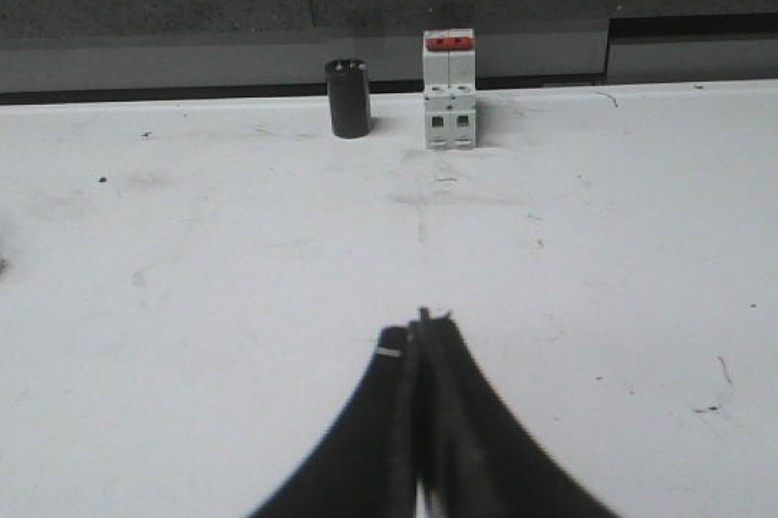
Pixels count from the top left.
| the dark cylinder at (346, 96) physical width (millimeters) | 29 |
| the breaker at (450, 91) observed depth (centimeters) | 47 |
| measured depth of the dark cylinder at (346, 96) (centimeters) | 50 |
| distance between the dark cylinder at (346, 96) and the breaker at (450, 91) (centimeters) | 8 |
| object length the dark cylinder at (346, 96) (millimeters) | 57 |
